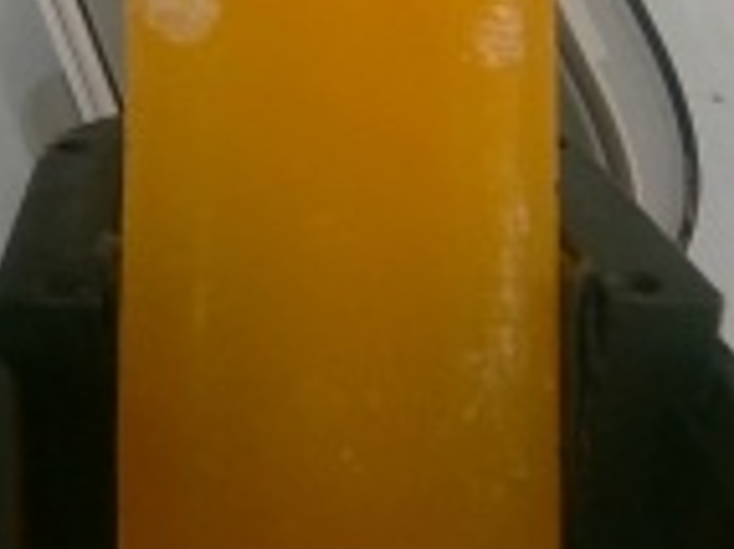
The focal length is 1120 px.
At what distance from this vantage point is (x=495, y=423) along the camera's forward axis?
0.077 metres

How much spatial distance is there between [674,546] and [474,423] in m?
0.019

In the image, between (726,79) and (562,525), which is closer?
(562,525)

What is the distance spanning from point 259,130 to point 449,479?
26 mm

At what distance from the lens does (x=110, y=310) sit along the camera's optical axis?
0.257ft

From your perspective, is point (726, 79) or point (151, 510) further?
point (726, 79)

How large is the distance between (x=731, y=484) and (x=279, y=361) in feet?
0.096

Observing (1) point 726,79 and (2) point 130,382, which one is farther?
(1) point 726,79

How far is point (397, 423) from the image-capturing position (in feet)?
0.247

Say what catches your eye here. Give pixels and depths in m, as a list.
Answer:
- sponge (336, 171): 0.074 m
- tin (639, 84): 0.173 m

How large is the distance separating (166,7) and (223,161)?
1.1 centimetres

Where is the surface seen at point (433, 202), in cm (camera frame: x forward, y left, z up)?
(7.5, -0.4, 0.5)

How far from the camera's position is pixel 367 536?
76 mm

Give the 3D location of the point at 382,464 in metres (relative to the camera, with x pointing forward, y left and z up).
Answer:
(0.075, -0.001, -0.012)

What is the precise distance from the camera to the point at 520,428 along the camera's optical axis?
7.7 cm

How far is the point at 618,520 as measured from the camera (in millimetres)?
85

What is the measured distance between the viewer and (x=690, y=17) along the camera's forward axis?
0.794 ft

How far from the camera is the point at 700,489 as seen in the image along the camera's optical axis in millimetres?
80
